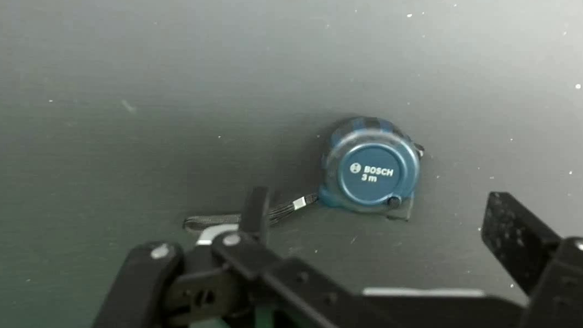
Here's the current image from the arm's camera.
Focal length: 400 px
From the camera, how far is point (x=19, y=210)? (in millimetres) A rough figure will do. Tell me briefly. About 309 millimeters.
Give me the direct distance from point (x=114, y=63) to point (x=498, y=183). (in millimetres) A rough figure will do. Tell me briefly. It's about 277 millimeters.
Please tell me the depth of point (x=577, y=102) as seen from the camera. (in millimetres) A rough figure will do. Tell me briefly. Estimated at 262 millimeters.
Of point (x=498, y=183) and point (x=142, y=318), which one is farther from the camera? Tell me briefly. It would be point (x=498, y=183).
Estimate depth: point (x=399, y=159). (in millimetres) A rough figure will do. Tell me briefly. 240 millimeters.
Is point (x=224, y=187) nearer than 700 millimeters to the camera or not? yep
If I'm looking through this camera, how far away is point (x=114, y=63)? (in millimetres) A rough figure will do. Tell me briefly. Roughly 270 millimeters.
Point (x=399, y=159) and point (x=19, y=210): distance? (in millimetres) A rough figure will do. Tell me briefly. It's about 280 millimeters.
